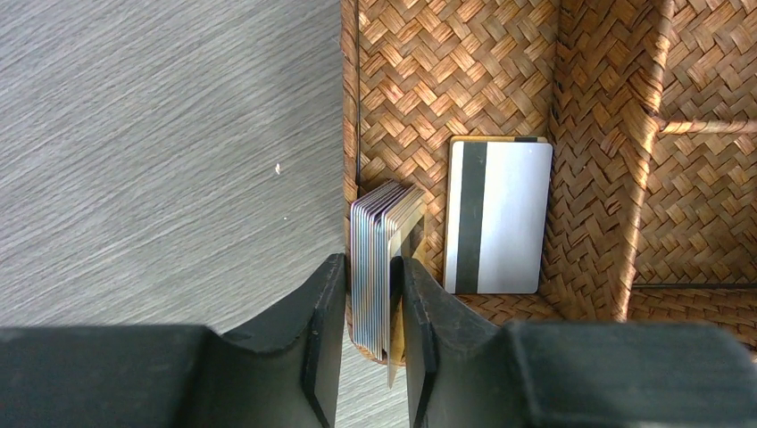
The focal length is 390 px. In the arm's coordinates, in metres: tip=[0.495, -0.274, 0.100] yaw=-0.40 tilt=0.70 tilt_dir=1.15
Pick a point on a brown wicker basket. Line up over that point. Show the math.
Brown wicker basket: pixel (619, 78)
Where the gripper would land: (370, 262)
Offset right in the picture ~ 0.098 m
Offset up in the picture ~ 0.072 m
Picture right, in the arm's axes = (cos(yaw), sin(yaw)) = (cos(-0.40), sin(-0.40)) = (0.921, -0.389)
Picture up, in the arm's axes = (-sin(yaw), cos(yaw)) = (0.389, 0.921)
Move = offset right * picture right + offset up * picture up = 0.098 * (0.921, -0.389) + 0.072 * (0.389, 0.921) = (0.118, 0.028) m
Goal = tip + move = (0.495, -0.274) + (0.118, 0.028) = (0.613, -0.246) m
Distance to move = sqrt(0.118**2 + 0.028**2) = 0.121 m
Already lined up (within 0.02 m)? 0.121 >= 0.02, so no
